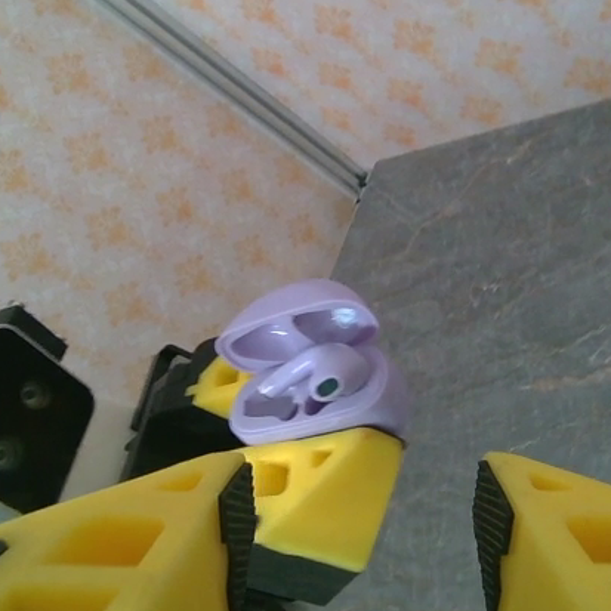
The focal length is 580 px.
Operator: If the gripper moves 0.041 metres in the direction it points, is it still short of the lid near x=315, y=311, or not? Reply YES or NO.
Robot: YES
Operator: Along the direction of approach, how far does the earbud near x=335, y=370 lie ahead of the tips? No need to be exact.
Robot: 5 centimetres more.
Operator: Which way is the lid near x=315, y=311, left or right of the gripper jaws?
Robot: Left, that's it.
